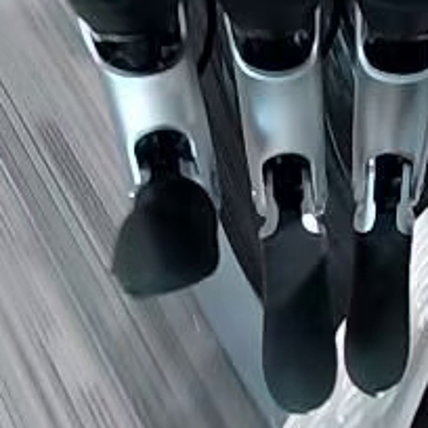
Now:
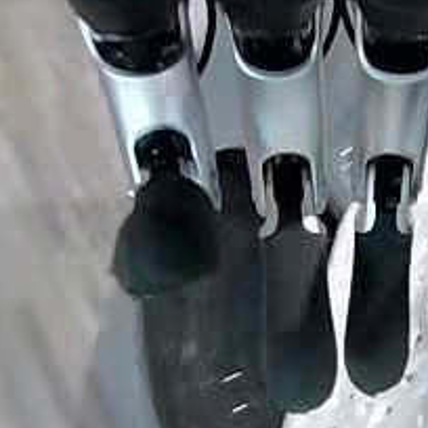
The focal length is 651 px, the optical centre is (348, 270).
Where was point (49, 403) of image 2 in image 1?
[94, 232]
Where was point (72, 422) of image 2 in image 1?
hidden
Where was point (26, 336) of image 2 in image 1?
[56, 156]
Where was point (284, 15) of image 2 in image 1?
on the gripper
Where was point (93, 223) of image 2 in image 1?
hidden
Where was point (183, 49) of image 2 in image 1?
on the gripper
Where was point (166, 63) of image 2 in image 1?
on the gripper
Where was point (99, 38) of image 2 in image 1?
on the gripper
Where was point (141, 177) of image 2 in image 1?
on the gripper
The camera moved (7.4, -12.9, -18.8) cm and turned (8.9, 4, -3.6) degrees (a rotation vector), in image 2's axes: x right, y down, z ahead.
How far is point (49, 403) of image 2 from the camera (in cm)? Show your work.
Same point in image 1: (94, 232)
Lens distortion: small
Without the rotation = (94, 232) rotated by (-8.9, -4, 3.6) degrees = (40, 316)
Shift in y = 316 - 403 = -87 px
Pixels from centre = 316 - 270 = 46 px
Depth = (focal length * move down - pixels from centre * move ahead) / shift = (651 * (-12.9) - 46 * (-18.8)) / (-87) = (-8397.9 - (-864.8)) / (-87) = -7533.1 / (-87) = 86.6 cm
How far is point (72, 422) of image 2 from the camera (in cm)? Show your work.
Same point in image 1: hidden, so can't triangulate
Depth by eye ~ 87.0 cm
